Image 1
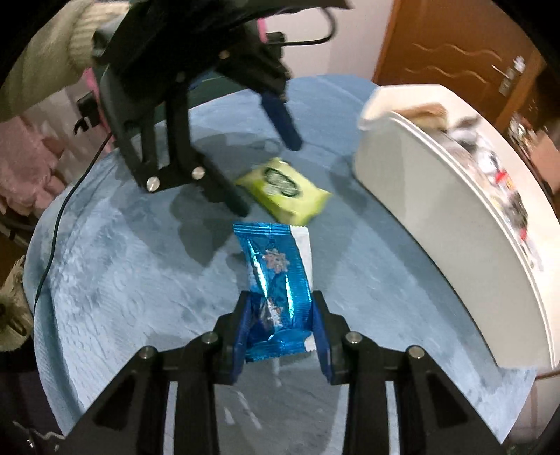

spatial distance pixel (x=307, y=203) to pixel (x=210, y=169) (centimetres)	7
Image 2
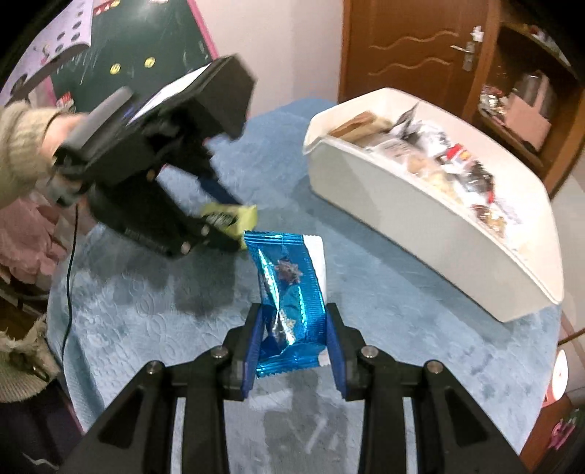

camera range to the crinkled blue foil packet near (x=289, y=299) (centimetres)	12
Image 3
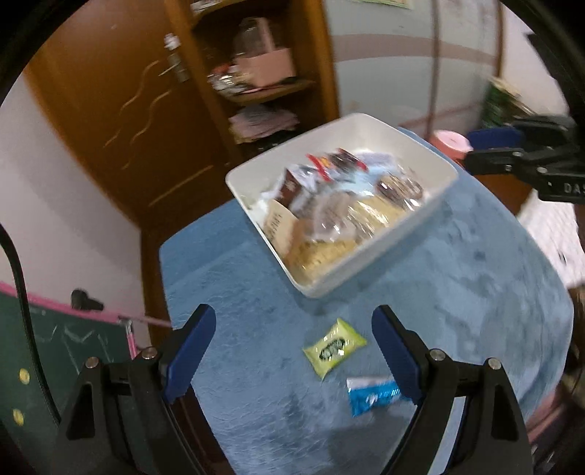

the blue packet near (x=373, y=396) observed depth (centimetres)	21
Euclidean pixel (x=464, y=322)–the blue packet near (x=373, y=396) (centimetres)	16
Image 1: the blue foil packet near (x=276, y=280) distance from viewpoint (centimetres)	11
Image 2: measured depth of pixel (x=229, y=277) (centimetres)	20
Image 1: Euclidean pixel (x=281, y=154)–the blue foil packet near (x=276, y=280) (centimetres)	13
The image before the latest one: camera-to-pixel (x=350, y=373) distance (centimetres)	7
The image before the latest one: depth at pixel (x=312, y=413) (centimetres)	14
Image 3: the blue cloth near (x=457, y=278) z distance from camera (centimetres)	27
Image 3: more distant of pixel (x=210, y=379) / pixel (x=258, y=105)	pixel (x=258, y=105)
